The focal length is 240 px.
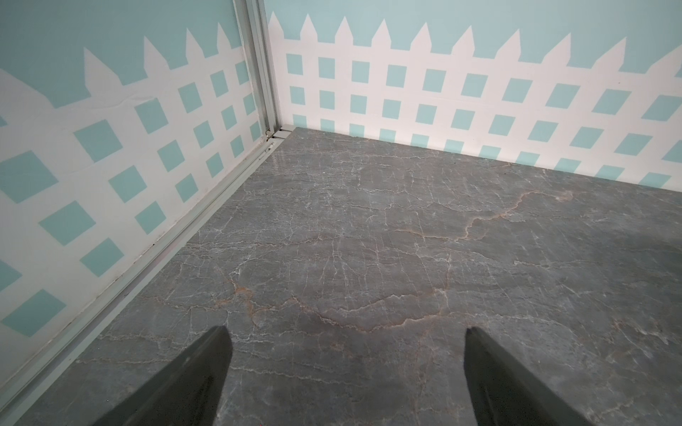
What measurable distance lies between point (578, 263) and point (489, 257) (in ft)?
0.295

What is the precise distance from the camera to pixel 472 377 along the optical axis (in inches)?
3.51

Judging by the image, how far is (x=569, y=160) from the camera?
0.389 metres

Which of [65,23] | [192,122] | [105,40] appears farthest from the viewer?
[192,122]

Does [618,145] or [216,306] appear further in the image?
[618,145]

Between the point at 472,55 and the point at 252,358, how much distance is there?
43.5cm

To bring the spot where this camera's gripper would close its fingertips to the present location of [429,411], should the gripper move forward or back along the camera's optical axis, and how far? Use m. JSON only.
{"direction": "forward", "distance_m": 0.064}

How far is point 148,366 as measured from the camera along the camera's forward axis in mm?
172

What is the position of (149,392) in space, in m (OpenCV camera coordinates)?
(-0.051, 0.046, 0.062)

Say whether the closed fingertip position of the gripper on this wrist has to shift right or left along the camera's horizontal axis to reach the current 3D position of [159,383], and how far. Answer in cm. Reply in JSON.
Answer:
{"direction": "left", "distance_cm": 5.0}

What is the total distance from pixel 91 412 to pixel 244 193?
21.1 centimetres

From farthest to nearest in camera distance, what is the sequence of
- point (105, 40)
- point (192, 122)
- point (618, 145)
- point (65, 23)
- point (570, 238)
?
point (618, 145)
point (192, 122)
point (570, 238)
point (105, 40)
point (65, 23)

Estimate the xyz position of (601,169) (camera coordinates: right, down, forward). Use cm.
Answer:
(41.4, -5.5, 38.4)

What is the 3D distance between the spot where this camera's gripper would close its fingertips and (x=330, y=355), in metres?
0.102

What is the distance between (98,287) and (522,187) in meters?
0.531

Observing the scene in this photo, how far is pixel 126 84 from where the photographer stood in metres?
0.246

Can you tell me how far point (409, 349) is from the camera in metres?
0.184

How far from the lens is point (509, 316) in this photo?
7.98 inches

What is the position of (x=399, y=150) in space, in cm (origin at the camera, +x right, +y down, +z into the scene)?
(8.9, -8.5, 39.3)

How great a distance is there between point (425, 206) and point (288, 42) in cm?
34.3

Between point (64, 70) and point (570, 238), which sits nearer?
point (64, 70)

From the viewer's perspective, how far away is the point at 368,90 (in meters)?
0.412

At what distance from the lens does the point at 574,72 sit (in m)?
0.326

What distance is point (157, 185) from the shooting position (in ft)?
0.983

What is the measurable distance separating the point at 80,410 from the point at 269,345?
11.9cm

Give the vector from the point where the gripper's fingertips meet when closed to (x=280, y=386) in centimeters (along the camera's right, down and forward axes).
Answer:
(-4.5, 6.7, 7.2)

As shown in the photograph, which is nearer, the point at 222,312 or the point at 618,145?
the point at 222,312
